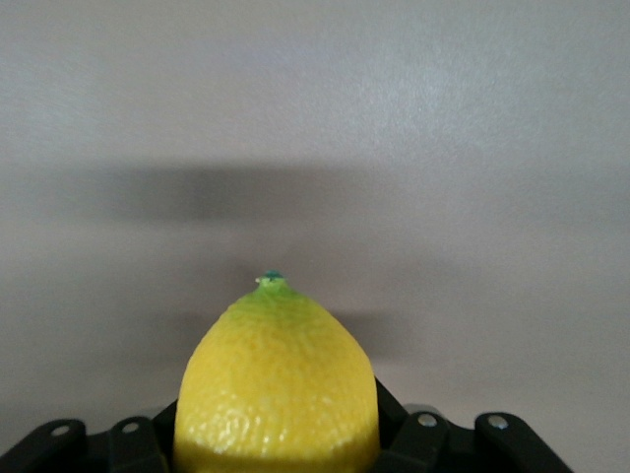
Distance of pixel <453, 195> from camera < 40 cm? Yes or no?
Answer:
yes
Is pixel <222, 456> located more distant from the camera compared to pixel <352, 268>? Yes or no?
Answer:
no
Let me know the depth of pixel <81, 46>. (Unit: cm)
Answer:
About 18.5 cm.
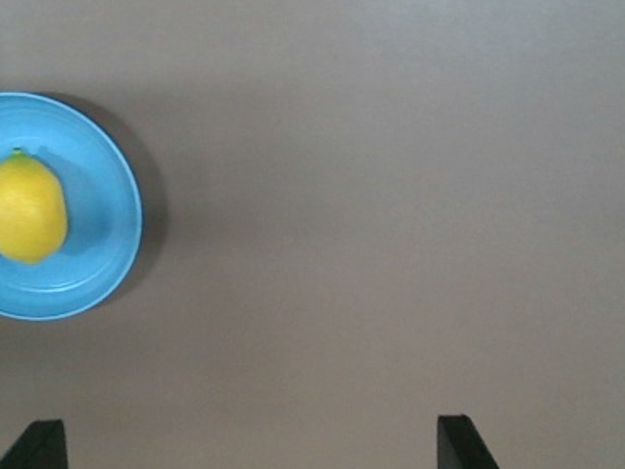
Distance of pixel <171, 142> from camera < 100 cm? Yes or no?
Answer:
yes
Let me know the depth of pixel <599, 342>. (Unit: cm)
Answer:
About 58.0 cm.
